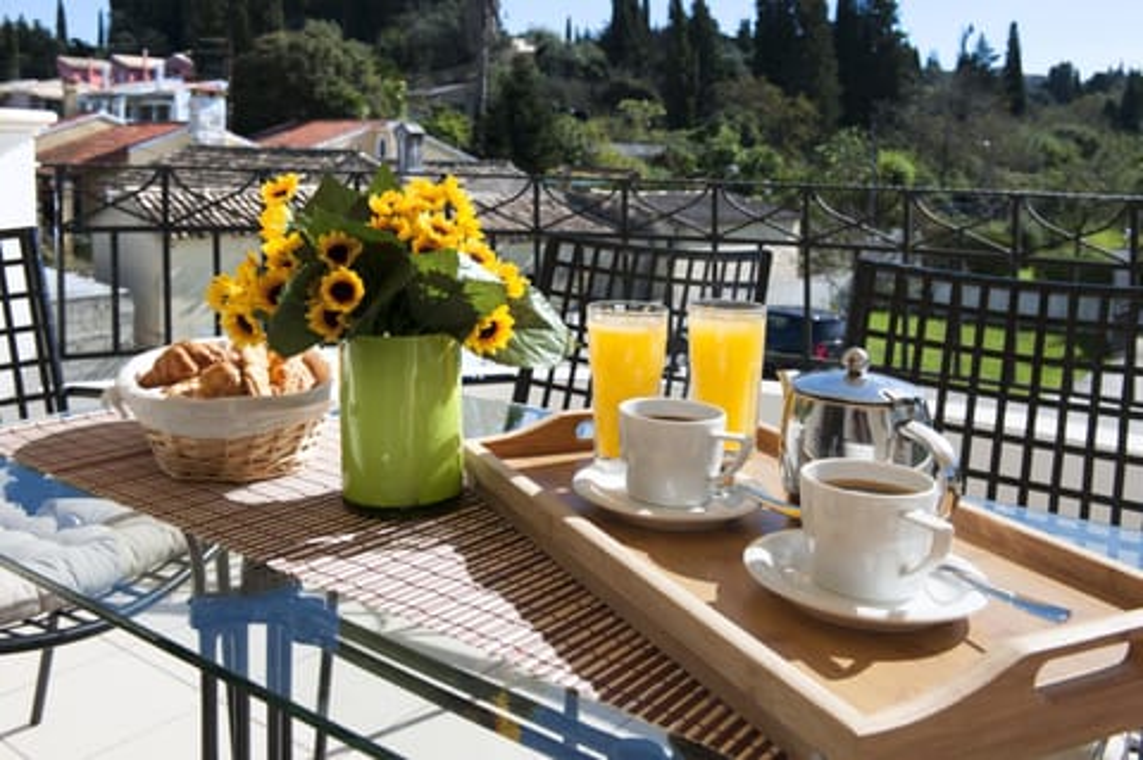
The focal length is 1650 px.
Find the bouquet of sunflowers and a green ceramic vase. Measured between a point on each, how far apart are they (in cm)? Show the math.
Bouquet of sunflowers: pixel (384, 272), depth ≈ 127.4 cm
Green ceramic vase: pixel (401, 420), depth ≈ 131.7 cm
Gap in the image plane ≈ 11.5 cm
Depth gap = 131.7 - 127.4 = 4.3 cm
Distance = √(gap in the image plane² + depth gap²) = √(11.5² + 4.3²) = 12.3 cm
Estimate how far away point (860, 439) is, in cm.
123.5
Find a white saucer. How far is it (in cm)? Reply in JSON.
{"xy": [846, 611], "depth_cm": 108.4}
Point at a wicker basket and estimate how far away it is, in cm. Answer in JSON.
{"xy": [222, 427], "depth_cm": 137.5}
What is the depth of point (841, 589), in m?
1.105
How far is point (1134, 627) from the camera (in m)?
1.035
